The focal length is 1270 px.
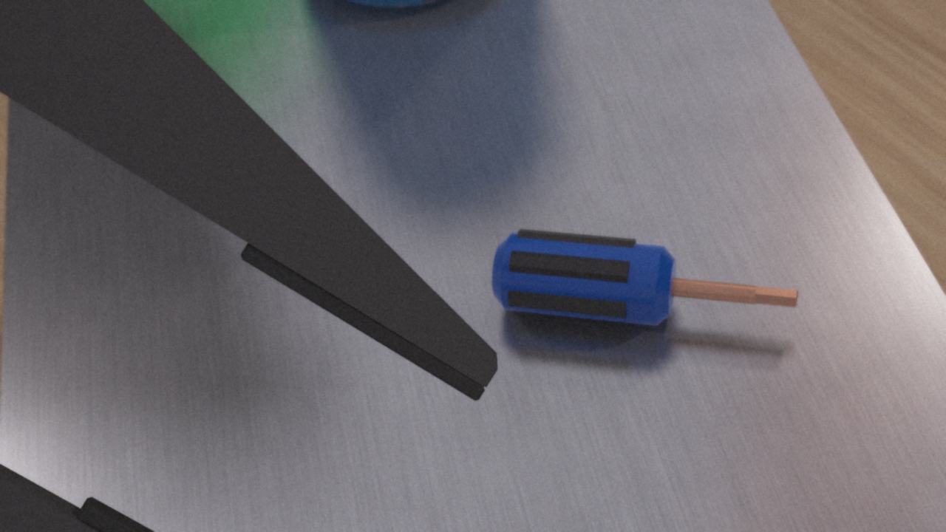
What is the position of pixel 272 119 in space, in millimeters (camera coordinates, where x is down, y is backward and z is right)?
(-45, -390, -62)

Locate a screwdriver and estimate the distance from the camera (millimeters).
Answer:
(604, 280), 310 millimeters

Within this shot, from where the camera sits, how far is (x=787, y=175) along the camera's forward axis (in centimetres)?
34.8

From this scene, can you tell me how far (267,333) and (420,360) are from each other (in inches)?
6.45

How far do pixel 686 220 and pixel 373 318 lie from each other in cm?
18.0

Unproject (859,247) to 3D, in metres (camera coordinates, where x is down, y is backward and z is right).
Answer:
(-0.005, -0.329, 0.100)

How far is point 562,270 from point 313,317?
0.07 metres

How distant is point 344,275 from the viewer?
177mm

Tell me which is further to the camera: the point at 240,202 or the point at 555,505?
the point at 555,505

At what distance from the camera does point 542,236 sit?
0.32 meters

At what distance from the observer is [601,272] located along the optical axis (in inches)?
12.17

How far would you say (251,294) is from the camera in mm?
347

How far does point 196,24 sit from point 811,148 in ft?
0.67

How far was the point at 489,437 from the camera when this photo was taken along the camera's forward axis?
0.31 m

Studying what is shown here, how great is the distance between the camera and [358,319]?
0.585 ft

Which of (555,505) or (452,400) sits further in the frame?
(452,400)

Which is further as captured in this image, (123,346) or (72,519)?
(123,346)

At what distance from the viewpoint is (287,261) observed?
17.6 centimetres
